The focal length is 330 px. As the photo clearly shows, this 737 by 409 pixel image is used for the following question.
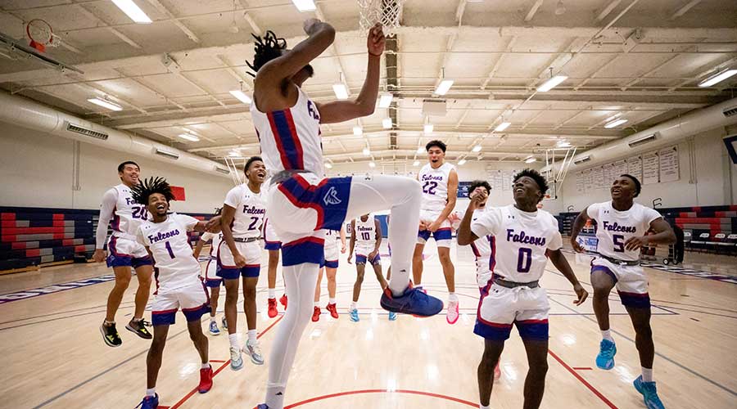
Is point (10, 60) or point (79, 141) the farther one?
point (79, 141)

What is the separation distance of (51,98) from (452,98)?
14869 mm

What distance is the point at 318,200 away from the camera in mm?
1707

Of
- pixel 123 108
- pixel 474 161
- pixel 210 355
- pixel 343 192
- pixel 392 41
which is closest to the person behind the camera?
pixel 343 192

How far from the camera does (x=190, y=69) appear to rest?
9.84m

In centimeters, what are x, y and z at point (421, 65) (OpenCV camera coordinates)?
(175, -462, 1083)

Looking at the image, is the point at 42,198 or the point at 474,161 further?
the point at 474,161

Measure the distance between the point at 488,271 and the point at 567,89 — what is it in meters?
11.2

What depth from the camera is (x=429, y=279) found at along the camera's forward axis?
9562 millimetres

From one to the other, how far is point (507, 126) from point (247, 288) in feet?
48.6

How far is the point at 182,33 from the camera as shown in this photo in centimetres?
871

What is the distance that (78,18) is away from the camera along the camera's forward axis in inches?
304

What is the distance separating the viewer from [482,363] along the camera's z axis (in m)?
2.51

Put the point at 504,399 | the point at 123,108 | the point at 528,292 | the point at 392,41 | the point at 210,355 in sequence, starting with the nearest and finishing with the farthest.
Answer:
the point at 528,292 → the point at 504,399 → the point at 210,355 → the point at 392,41 → the point at 123,108

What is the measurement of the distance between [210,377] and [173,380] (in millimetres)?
496

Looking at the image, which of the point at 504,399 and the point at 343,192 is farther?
the point at 504,399

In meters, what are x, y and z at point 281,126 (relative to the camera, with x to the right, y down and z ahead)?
(-0.48, -0.43, 1.80)

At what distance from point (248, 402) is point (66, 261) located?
578 inches

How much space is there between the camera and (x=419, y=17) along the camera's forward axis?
823 centimetres

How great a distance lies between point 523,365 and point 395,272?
286 cm

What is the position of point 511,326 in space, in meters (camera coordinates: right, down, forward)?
(1.10, 0.94, 2.53)

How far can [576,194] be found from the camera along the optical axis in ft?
76.4

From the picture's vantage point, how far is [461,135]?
17.2 m
